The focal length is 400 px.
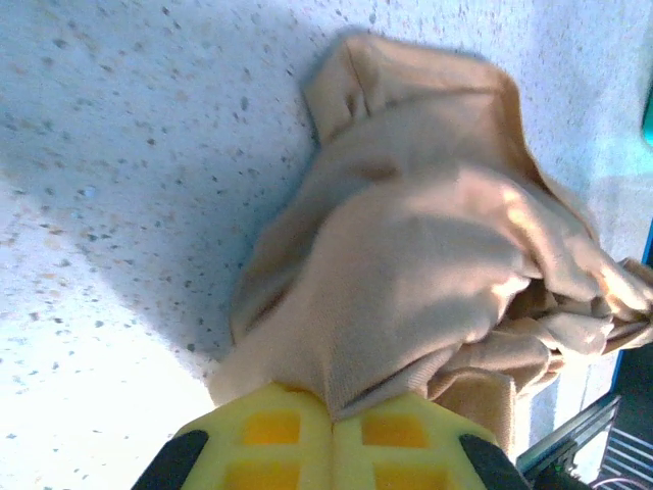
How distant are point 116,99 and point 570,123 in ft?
1.238

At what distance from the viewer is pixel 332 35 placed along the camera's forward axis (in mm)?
182

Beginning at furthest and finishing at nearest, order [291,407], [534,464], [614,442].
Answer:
[614,442], [534,464], [291,407]

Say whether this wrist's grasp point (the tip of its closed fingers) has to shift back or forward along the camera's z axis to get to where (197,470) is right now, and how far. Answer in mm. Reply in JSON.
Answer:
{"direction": "back", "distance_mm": 39}

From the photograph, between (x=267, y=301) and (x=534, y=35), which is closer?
(x=267, y=301)

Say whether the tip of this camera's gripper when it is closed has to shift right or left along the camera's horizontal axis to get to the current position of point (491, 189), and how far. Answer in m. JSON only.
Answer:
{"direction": "right", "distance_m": 0.063}

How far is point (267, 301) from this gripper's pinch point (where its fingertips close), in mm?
79

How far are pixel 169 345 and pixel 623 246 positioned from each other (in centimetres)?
61.1

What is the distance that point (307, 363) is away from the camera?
0.085 metres

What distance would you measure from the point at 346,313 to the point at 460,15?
8.89 inches

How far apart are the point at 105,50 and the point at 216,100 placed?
0.040 meters

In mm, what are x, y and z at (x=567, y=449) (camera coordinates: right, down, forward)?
(339, 288, 552)

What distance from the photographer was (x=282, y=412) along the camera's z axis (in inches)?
2.75

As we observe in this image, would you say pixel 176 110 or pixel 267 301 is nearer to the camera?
pixel 176 110

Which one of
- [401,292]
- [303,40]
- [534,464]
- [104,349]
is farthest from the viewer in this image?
[534,464]

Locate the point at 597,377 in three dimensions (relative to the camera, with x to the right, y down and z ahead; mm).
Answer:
(406, 199, 589)

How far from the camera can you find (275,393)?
7.6cm

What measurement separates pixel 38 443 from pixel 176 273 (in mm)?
75

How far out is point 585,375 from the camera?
55.0cm

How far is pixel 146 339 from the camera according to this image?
6.14 inches

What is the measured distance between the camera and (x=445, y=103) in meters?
0.232

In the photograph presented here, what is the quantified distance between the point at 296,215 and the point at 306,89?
58 millimetres

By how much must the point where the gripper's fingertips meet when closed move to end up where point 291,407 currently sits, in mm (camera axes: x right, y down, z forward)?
(-8, -5, -22)

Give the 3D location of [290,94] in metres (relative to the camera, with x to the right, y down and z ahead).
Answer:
(-0.016, -0.066, 0.175)

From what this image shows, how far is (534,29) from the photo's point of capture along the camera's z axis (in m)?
0.291

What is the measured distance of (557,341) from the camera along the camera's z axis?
0.202 meters
